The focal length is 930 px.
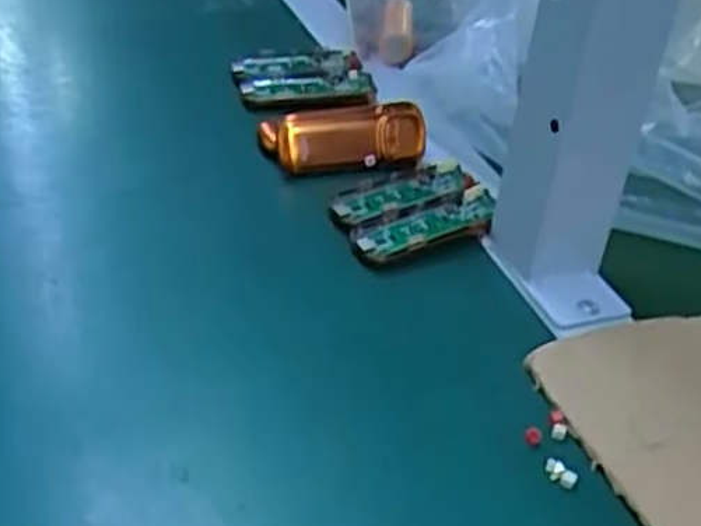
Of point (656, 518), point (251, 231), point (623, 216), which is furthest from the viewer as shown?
point (623, 216)

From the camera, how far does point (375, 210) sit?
471mm

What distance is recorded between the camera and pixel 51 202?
1.547 feet

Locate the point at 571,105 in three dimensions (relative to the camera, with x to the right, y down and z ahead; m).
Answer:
(0.092, -0.066, 0.391)

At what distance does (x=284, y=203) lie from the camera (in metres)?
0.48

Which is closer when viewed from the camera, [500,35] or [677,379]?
[677,379]

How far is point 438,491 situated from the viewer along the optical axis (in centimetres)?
34.2

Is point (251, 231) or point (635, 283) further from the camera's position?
point (635, 283)

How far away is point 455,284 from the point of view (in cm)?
44.1

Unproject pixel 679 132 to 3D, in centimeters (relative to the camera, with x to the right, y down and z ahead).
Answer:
(17.5, -7.0, 50.2)

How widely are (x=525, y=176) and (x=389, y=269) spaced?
0.08 meters

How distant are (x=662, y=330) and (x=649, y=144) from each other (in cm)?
13.2

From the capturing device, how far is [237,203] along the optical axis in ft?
1.58

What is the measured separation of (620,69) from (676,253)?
151mm

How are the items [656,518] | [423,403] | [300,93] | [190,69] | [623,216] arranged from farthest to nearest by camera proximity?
[190,69]
[300,93]
[623,216]
[423,403]
[656,518]

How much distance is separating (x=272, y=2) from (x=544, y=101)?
318 millimetres

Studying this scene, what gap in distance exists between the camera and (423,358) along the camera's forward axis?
39.2 cm

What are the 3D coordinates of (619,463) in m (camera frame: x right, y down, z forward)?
(0.102, 0.076, 0.357)

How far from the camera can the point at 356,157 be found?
512 millimetres

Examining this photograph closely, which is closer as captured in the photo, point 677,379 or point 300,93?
point 677,379

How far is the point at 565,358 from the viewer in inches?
15.73

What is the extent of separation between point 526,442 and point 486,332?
62mm

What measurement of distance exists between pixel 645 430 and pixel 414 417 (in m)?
0.09
